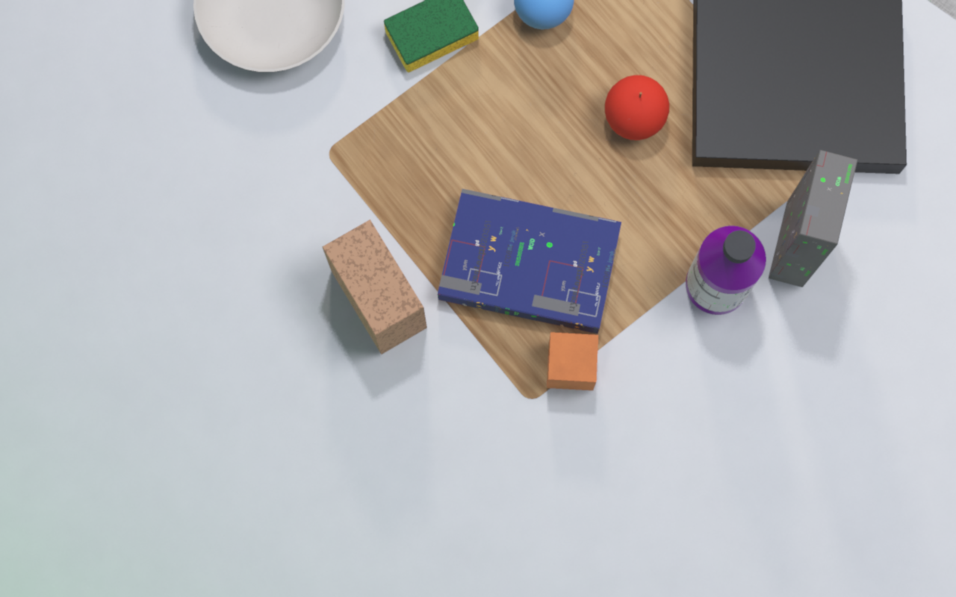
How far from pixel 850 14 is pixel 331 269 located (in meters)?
0.632

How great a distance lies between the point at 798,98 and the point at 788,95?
0.038 ft

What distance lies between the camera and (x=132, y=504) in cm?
159.1

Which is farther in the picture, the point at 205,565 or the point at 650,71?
the point at 650,71

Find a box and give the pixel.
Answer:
[812, 219]

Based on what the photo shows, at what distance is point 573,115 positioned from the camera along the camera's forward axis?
1.691 metres

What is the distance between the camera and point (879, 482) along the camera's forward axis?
1594 millimetres

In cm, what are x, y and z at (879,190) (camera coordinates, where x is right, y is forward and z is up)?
(43.6, 166.9, 11.7)

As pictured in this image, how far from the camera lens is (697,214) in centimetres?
166.3

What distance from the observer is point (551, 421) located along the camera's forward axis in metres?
1.610

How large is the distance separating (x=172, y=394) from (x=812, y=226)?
2.235ft

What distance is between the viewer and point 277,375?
5.326 feet

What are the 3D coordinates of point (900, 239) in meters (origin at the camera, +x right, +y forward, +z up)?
(0.455, 1.656, 0.064)

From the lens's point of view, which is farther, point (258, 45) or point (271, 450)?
point (258, 45)

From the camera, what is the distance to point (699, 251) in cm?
154.2

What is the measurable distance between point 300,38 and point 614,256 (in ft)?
1.408

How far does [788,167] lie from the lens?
1666mm
